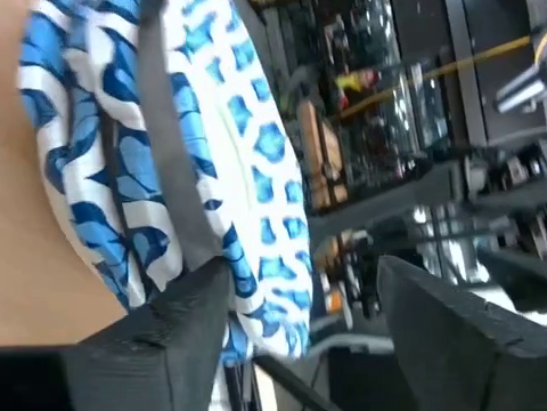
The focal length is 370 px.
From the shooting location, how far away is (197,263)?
0.11 meters

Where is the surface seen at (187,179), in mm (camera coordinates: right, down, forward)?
(-23, -7, 100)

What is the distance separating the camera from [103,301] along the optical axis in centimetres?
16.7

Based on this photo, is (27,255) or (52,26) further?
(27,255)

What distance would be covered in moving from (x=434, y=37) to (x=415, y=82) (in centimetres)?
42.0

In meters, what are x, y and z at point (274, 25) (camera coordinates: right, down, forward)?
(0.005, -1.825, 3.757)

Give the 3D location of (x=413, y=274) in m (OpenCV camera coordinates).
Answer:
(0.034, 0.017, 0.090)

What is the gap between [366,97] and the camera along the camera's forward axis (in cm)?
341.7

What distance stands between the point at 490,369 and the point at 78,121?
11.1 centimetres

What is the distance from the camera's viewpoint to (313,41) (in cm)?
359.1

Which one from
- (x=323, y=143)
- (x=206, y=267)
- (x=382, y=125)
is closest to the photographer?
(x=206, y=267)

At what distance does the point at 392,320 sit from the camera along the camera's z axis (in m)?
0.10

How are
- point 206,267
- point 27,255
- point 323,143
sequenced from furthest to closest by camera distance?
point 323,143
point 27,255
point 206,267

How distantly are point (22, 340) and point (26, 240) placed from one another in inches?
1.45

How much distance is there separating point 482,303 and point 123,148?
94mm

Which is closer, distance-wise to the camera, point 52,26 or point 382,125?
point 52,26

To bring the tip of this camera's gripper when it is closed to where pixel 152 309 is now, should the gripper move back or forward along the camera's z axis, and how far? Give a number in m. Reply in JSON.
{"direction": "back", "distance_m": 0.038}

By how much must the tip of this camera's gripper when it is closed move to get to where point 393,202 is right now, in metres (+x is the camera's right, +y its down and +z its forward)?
(0.156, -0.024, 0.400)

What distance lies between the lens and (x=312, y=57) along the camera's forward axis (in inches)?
141.63

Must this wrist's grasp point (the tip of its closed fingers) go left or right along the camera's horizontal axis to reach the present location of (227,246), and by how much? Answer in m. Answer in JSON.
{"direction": "left", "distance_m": 0.022}

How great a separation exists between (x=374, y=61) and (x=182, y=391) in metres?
3.72

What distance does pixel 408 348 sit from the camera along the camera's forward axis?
8.8cm

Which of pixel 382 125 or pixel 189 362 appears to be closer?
pixel 189 362

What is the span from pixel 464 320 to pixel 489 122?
3673 millimetres

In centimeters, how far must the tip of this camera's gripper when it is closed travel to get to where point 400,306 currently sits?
2.9

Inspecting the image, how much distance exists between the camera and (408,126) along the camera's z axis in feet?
10.91

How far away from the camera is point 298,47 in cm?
366.1
